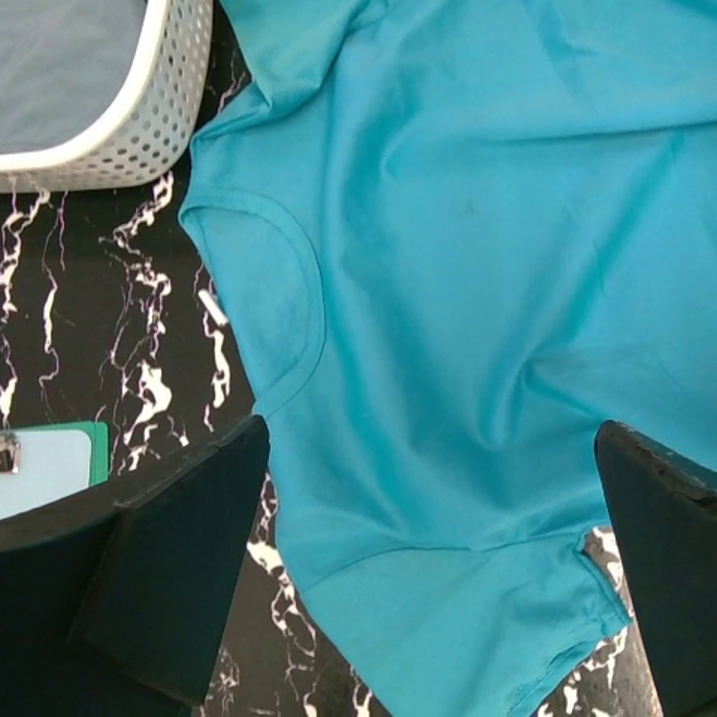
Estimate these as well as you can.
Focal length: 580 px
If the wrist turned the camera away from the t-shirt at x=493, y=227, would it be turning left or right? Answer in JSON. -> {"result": "left"}
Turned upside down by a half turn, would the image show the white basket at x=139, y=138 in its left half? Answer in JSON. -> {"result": "no"}
